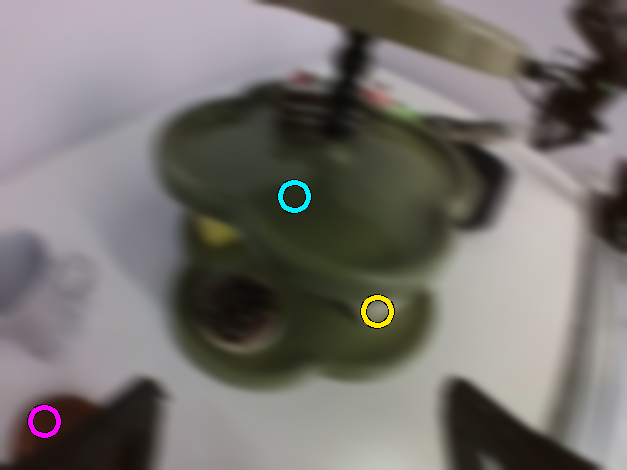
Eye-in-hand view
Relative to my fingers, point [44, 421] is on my left.
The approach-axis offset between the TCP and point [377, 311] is 7 inches.
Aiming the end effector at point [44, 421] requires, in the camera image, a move down.
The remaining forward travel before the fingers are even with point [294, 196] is 5 inches.
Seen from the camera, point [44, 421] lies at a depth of 7 inches.
